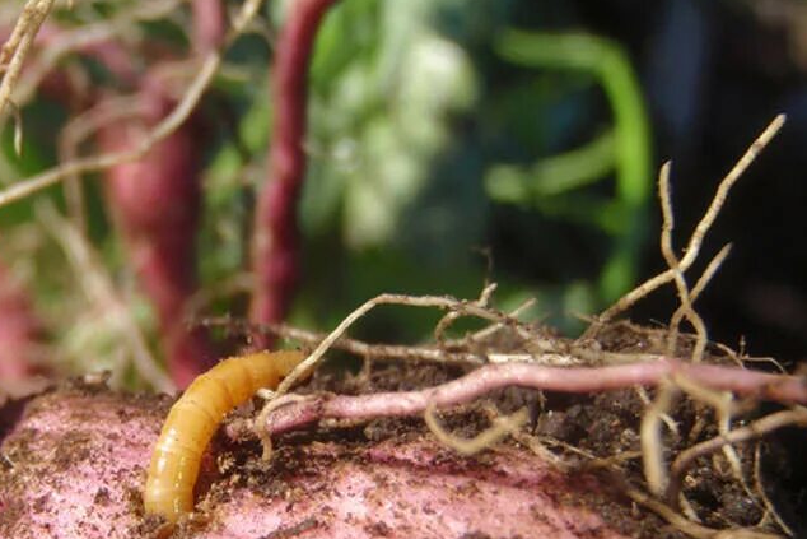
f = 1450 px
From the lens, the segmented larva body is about 8.4 centimeters away.
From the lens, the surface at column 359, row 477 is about 8.4 centimeters away.
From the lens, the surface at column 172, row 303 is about 12.4 centimeters away.
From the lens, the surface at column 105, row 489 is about 8.5 centimeters away.
